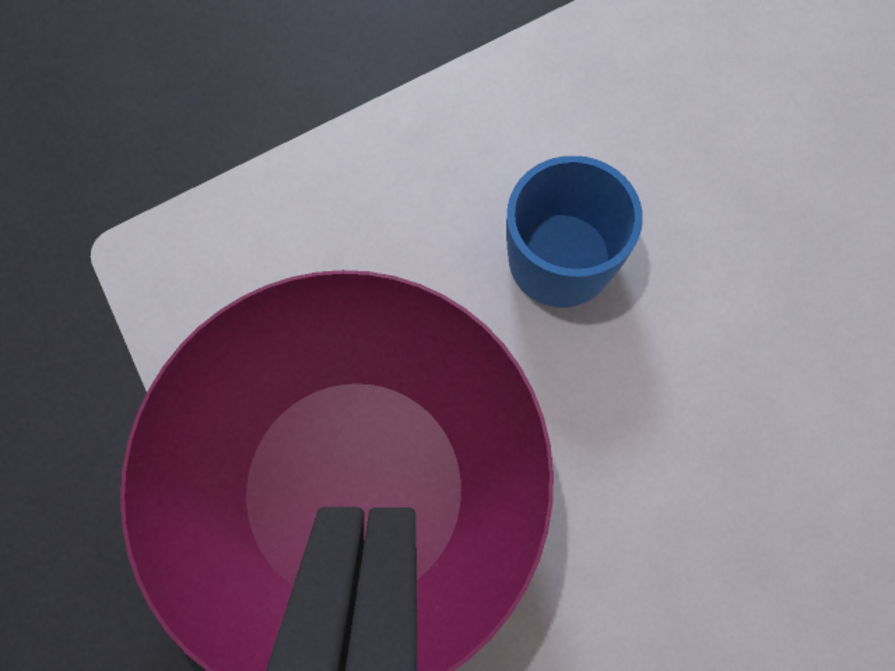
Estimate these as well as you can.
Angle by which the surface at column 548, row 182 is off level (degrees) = 87
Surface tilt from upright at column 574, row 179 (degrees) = 3
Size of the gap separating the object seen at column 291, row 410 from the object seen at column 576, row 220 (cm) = 4.1
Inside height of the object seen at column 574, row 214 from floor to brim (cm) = 4.8
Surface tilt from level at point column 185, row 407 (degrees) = 64
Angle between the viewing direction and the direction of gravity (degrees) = 18
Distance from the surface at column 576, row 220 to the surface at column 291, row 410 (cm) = 17.9
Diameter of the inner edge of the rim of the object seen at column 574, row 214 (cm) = 5.5
